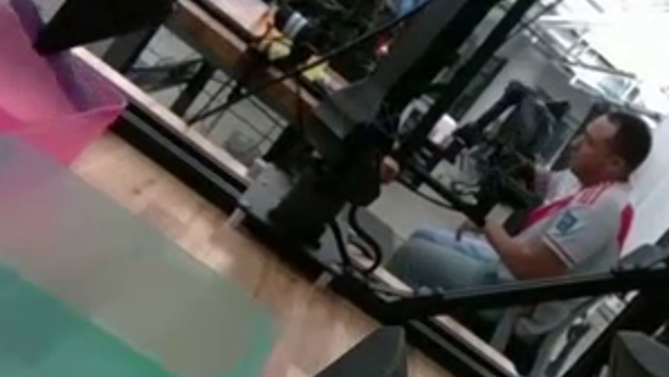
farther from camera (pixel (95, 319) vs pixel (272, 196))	pixel (272, 196)
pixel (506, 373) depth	851 millimetres
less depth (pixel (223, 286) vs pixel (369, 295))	pixel (223, 286)
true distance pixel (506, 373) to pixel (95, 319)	541 millimetres
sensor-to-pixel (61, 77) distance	635 millimetres
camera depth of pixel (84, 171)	633 millimetres
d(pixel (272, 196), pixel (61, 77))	225 millimetres
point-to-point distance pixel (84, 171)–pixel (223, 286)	235 millimetres
